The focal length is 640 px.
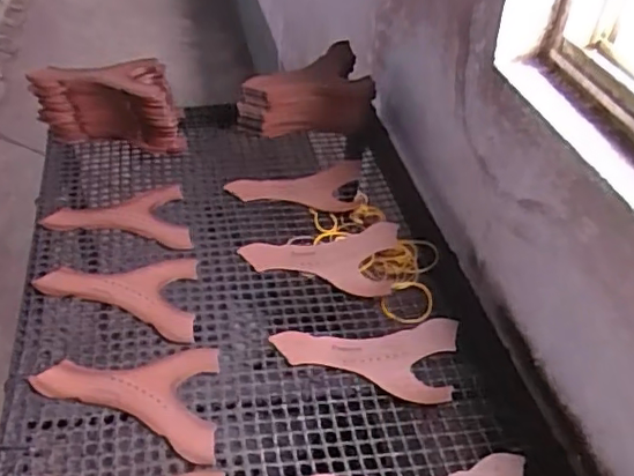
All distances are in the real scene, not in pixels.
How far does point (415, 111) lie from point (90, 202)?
56.9 cm

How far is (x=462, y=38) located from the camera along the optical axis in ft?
3.07

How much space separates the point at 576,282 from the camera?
0.72 m

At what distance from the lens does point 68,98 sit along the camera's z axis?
100.0 cm

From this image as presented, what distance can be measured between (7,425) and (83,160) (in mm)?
505

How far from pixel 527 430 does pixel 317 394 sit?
0.22 metres

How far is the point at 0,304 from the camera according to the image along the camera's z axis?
5.274 ft

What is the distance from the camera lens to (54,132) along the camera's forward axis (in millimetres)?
1036

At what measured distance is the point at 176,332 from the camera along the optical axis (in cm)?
77.1

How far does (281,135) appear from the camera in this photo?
1.13m

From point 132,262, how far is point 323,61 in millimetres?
511

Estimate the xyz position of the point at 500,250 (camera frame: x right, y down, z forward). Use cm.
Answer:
(22.7, 1.7, 86.0)

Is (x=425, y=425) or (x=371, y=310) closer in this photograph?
(x=425, y=425)

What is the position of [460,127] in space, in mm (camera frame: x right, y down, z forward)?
(198, -155, 970)

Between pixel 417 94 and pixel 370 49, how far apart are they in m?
0.21

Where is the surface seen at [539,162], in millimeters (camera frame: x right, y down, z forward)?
(240, -81, 760)

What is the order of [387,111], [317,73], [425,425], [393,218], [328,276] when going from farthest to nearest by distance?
[387,111] > [317,73] > [393,218] > [328,276] > [425,425]

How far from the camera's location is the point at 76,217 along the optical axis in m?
0.92

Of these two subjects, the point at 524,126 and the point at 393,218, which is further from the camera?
the point at 393,218

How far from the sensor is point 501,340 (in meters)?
0.82

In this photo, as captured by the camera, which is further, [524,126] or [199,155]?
[199,155]

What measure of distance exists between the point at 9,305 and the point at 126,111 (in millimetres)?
890

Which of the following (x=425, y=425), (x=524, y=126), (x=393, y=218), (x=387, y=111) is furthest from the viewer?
(x=387, y=111)
